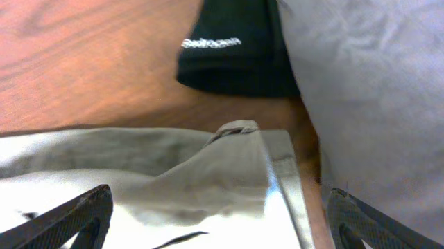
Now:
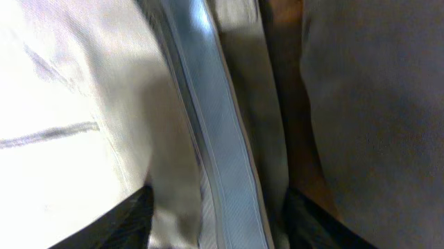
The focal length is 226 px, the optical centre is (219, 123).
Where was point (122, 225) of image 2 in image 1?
on the gripper
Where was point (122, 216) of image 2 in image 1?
on the gripper
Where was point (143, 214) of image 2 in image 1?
on the gripper
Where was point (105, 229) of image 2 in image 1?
on the gripper
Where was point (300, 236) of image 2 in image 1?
on the gripper
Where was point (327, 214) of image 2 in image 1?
on the gripper
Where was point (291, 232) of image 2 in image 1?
on the gripper
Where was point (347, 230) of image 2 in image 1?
on the gripper
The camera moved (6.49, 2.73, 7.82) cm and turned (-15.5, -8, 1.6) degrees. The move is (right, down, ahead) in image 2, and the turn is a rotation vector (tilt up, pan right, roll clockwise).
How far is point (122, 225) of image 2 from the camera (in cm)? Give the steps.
Same point in image 1: it moves with the camera, so can't triangulate
Estimated depth ≈ 6.6 cm
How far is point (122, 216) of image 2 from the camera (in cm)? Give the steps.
Same point in image 1: it moves with the camera, so can't triangulate
Estimated depth ≈ 6.7 cm
